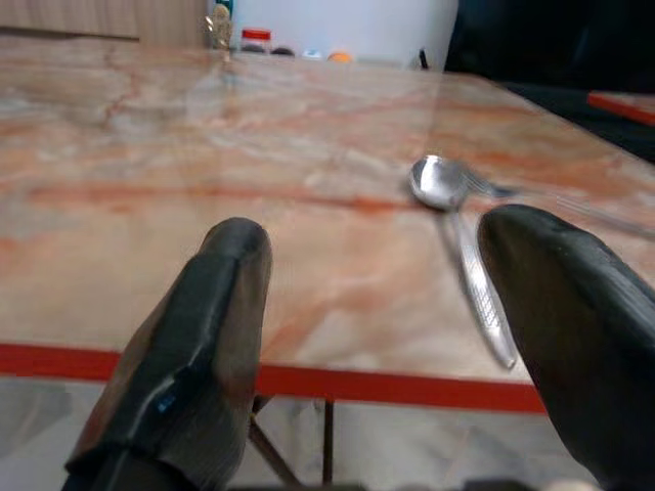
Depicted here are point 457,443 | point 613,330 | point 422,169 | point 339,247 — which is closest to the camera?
point 613,330

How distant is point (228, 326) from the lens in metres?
0.06

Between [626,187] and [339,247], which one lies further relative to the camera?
[626,187]

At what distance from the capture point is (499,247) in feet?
0.31

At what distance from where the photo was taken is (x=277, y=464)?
65.3cm

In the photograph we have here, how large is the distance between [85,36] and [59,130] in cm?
85.1

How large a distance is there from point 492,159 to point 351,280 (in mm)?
279

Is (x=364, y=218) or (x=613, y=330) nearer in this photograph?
(x=613, y=330)

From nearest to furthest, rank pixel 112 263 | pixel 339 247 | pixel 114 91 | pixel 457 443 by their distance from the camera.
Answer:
1. pixel 112 263
2. pixel 339 247
3. pixel 114 91
4. pixel 457 443

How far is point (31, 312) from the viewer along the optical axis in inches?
6.14

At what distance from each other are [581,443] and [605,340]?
19 mm

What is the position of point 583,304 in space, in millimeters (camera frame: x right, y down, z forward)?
(41, 11, 66)

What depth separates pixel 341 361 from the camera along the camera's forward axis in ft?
0.50

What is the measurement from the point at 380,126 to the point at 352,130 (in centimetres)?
5.1

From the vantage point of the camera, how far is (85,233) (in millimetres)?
205

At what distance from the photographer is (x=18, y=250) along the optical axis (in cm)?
18.7

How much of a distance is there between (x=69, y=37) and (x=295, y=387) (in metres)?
1.18

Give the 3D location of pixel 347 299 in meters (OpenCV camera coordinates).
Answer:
(0.008, 0.027, 0.184)

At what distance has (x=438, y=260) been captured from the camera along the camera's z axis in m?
0.22

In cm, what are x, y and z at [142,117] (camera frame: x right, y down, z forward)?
(-18.6, -12.2, 41.1)

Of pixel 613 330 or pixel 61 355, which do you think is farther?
pixel 61 355

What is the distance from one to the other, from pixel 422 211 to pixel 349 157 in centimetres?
11.3

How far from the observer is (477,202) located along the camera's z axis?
291 millimetres
